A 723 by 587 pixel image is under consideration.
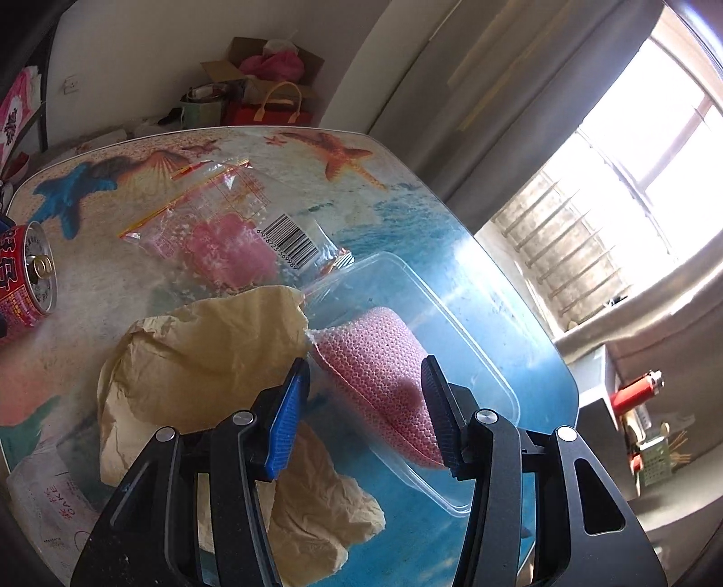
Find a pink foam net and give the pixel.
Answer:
(380, 370)

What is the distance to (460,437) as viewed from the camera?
0.232 ft

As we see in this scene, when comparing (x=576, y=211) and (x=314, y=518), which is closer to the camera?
(x=314, y=518)

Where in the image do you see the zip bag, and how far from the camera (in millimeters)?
(217, 226), 177 millimeters

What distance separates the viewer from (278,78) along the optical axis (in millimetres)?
798

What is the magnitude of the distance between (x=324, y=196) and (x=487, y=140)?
0.810m

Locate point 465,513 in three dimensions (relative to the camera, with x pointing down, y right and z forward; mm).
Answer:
(166, 74, 155)

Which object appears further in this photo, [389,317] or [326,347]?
[389,317]

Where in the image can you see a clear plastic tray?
(437, 329)

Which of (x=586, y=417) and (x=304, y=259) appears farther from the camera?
(x=586, y=417)

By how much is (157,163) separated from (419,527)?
39.0 centimetres

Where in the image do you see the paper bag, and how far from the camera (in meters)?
(204,361), 0.120 meters

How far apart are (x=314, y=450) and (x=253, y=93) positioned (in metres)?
1.130

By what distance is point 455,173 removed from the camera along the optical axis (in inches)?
36.06

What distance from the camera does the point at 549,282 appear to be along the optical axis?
1758 millimetres

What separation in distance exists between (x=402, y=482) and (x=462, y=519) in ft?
0.219

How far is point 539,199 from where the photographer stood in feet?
5.381

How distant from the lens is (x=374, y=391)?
0.111m

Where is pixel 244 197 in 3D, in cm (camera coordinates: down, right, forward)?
(-7.8, -9.6, 19.0)

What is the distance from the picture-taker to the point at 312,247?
18.7 cm

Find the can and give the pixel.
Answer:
(27,280)

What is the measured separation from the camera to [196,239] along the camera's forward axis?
0.170 meters
